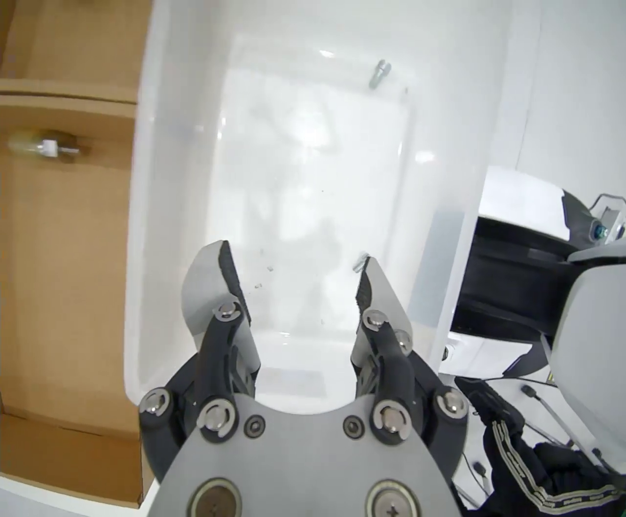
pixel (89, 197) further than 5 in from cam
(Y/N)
Y.

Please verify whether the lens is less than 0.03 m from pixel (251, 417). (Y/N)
N.

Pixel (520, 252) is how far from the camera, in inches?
24.0 in.

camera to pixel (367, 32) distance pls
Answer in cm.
20.1 cm.

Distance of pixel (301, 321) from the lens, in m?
0.236 m.

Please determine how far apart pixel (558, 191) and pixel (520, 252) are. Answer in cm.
18.5 cm.

